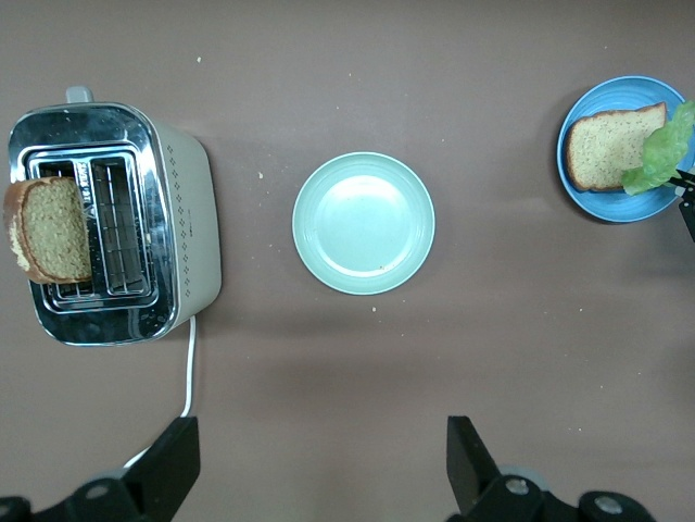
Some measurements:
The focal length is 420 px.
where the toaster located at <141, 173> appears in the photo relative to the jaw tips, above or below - Above
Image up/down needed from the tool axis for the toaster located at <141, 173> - Up
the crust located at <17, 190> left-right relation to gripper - Left
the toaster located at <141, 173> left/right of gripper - Left
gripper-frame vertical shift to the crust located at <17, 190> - Up by 0.111 metres
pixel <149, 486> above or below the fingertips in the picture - Below
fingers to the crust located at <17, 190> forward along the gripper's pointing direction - 0.227 metres
